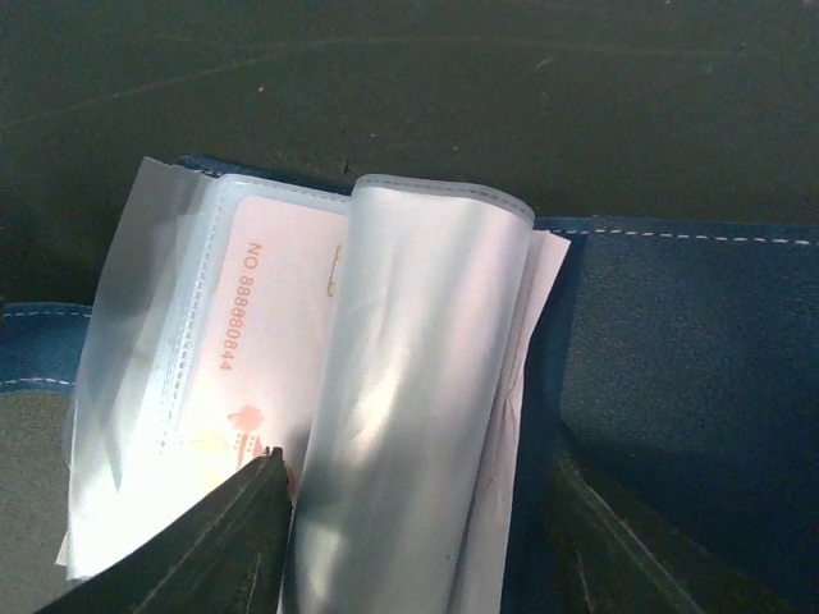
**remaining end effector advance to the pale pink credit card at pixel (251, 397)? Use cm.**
1.3 cm

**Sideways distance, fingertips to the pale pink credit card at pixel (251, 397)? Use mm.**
left: 35 mm

